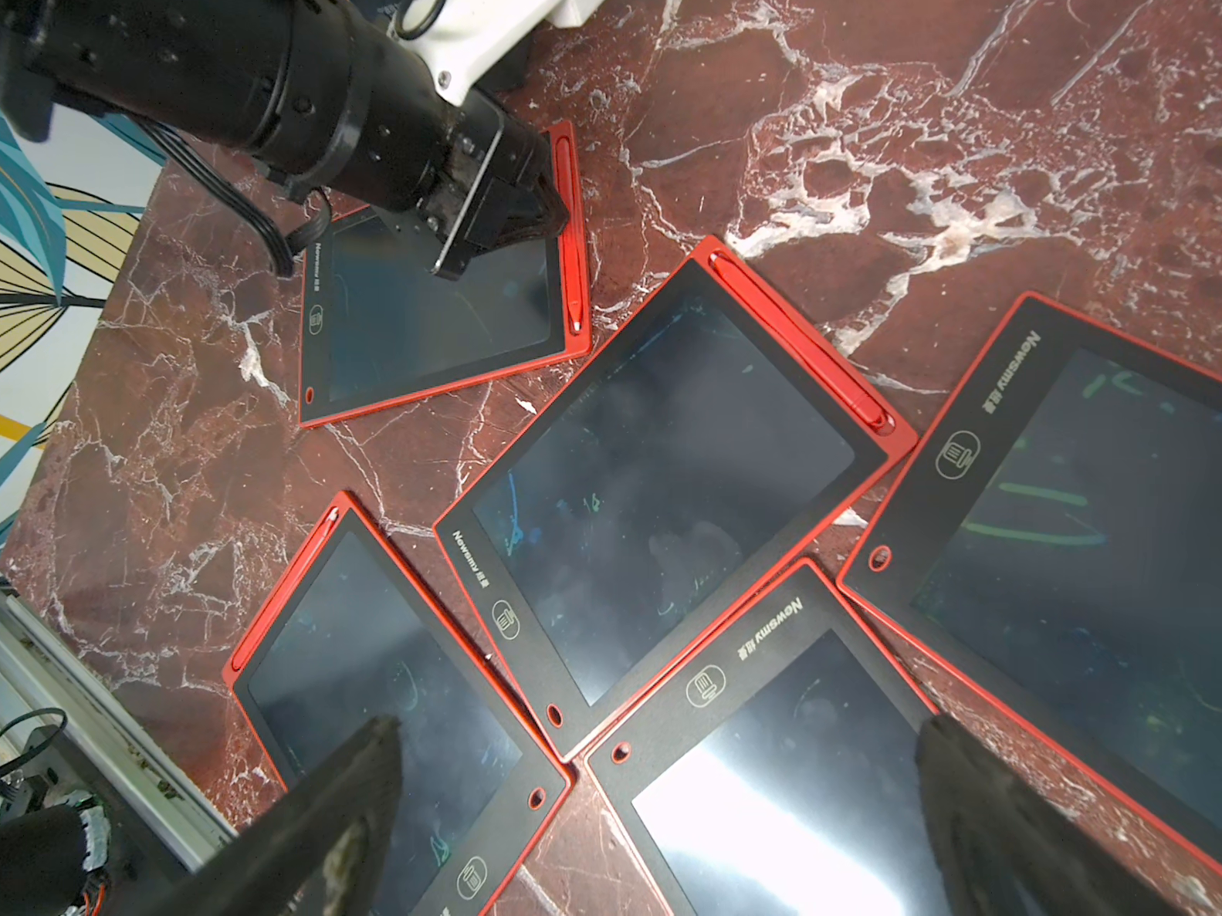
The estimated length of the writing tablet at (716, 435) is 22.3 cm.
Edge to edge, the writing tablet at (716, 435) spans 13.9 cm.
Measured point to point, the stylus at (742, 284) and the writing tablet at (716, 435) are 7.4 cm apart.
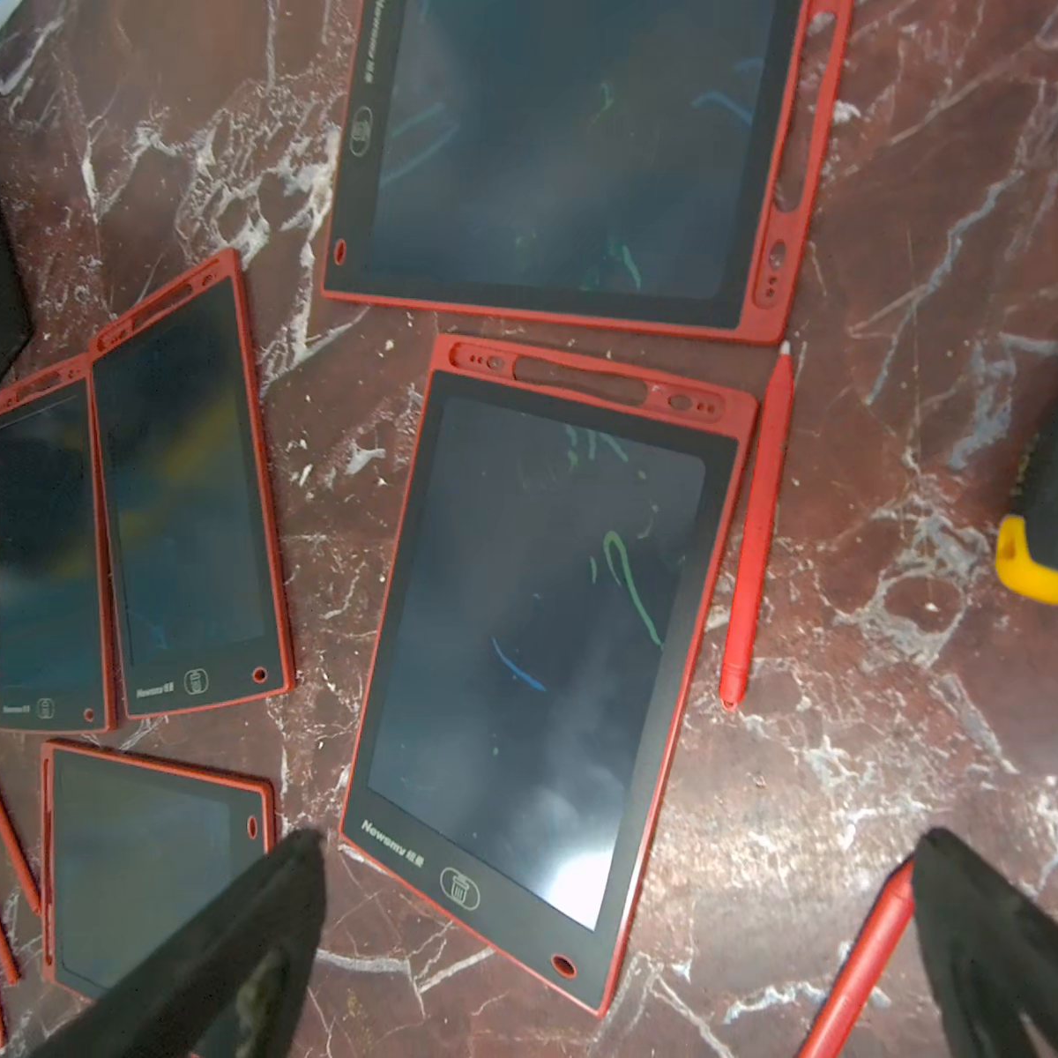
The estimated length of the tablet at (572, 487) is 22.5 cm.
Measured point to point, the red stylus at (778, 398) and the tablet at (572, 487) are 8.2 cm apart.
